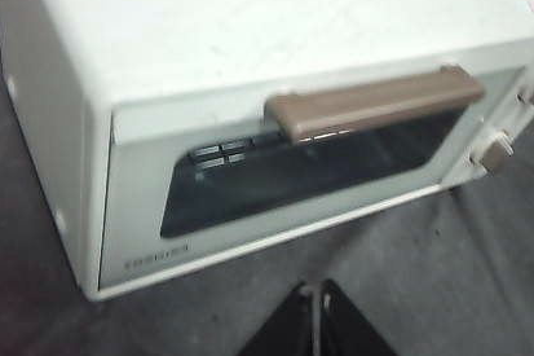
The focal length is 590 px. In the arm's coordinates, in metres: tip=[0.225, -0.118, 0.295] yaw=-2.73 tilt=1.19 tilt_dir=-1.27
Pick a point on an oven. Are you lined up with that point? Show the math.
Oven: pixel (282, 14)
Spot straight below the gripper: below the picture
Error right in the picture ≈ -0.005 m
Error up in the picture ≈ 0.208 m
Picture right, in the arm's axes = (cos(yaw), sin(yaw)) = (cos(-2.73), sin(-2.73)) = (-0.916, -0.400)
Picture up, in the arm's axes = (-sin(yaw), cos(yaw)) = (0.400, -0.916)
Move = error right × picture right + error up × picture up = -0.005 × (-0.916, -0.400) + 0.208 × (0.400, -0.916) = (0.088, -0.189) m
Goal = tip + move = (0.225, -0.118) + (0.088, -0.189) = (0.313, -0.307) m
Length of the move = √(0.088² + (-0.189)²) = 0.208 m
Lined up (within 0.02 m)? 0.208 ≥ 0.02, so no
